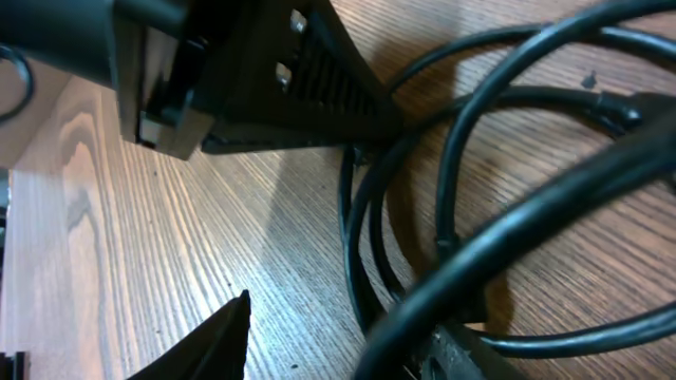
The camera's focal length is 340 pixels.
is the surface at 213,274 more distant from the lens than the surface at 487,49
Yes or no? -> yes
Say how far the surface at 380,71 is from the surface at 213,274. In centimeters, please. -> 14.4 cm
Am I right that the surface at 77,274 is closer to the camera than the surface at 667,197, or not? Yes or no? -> no
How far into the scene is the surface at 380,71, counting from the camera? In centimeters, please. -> 17.4 cm
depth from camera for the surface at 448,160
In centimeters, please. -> 12.0 cm
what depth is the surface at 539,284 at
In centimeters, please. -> 10.7 cm
